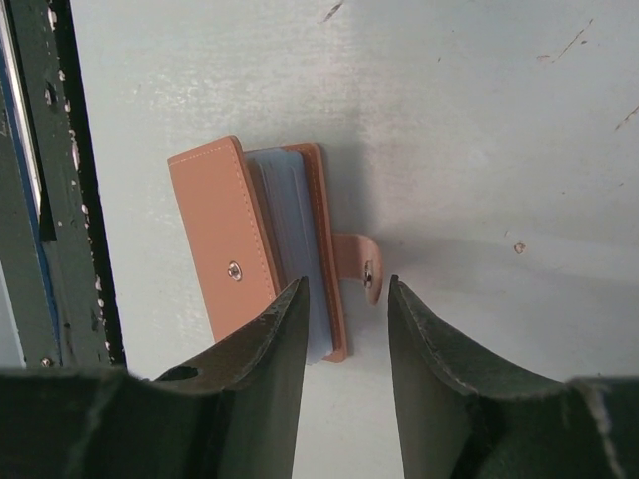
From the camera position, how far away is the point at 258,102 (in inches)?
7.81

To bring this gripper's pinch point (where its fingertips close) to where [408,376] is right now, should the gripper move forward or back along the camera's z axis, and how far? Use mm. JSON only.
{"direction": "back", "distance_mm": 54}

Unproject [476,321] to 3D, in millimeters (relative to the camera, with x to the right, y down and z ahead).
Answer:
(64, 33, 169)

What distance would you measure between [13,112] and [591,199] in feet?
1.126

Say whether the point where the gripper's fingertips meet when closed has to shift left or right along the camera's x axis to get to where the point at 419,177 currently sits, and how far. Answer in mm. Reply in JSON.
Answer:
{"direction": "right", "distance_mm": 30}

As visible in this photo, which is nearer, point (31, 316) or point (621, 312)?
point (621, 312)

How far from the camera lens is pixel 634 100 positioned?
4.89 inches

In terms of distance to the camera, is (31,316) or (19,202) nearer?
(19,202)

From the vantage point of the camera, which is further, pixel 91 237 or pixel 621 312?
pixel 91 237

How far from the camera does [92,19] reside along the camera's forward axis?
0.242 metres

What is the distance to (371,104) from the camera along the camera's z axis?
17.0 cm

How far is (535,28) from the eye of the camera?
13.4 cm

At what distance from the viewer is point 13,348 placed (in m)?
0.394

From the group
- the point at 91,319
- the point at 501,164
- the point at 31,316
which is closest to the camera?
the point at 501,164

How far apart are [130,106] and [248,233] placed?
0.132 metres

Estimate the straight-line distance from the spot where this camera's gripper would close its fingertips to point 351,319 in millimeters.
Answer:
57

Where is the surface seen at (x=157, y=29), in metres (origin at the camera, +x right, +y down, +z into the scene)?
(-0.080, -0.104, 0.219)

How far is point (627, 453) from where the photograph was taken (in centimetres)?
2.8

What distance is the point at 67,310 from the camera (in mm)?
333

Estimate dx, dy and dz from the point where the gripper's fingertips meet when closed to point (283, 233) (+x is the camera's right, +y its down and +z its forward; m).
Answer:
(-0.024, -0.020, 0.026)

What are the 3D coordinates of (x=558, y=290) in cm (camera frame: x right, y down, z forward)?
(8.7, 1.9, 15.0)

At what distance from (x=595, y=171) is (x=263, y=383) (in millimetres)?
127

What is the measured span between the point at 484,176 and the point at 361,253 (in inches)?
2.40

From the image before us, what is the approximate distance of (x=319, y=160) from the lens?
186mm

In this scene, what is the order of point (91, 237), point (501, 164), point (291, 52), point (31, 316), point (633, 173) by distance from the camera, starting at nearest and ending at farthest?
point (633, 173)
point (501, 164)
point (291, 52)
point (91, 237)
point (31, 316)

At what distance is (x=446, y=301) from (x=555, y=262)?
0.045 meters

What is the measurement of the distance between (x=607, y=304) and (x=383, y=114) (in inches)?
4.23
